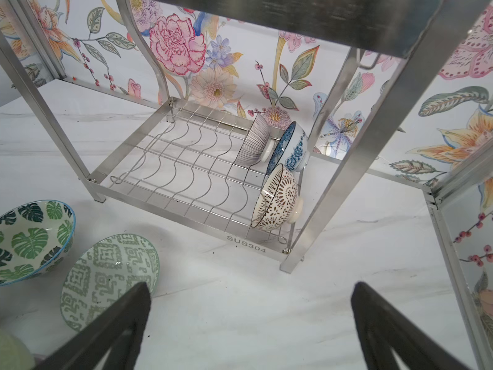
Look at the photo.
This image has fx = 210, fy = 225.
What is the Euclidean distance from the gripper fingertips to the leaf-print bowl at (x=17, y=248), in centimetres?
43.8 centimeters
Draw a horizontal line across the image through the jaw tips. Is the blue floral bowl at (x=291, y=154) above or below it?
above
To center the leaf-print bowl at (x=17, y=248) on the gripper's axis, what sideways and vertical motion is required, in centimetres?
36.4 centimeters left, 15.7 centimeters down
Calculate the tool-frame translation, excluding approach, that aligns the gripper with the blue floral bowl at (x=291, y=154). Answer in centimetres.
8.1 centimeters right, 5.2 centimeters down
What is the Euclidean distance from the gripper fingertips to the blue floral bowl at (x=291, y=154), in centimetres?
30.9 centimeters
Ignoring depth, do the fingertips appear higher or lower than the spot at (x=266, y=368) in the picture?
higher
